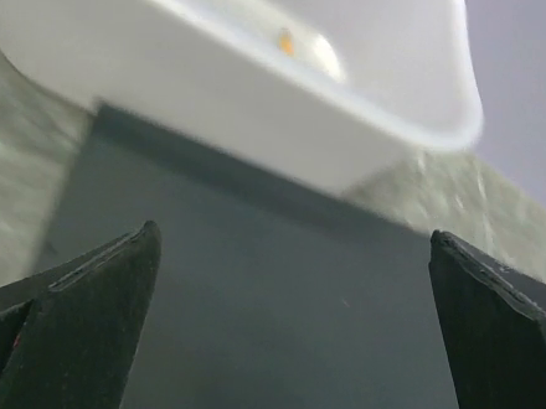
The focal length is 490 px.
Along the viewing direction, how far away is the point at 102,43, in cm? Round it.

It's roughly 27 centimetres from the lens.

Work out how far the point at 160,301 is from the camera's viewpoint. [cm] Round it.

27 centimetres from the camera.

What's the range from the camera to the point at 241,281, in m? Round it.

Depth: 0.30 metres.

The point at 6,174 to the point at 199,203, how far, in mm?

Roughly 115 millimetres.

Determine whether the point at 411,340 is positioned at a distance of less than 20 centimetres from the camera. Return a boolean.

False

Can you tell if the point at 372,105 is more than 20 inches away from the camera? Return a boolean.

False

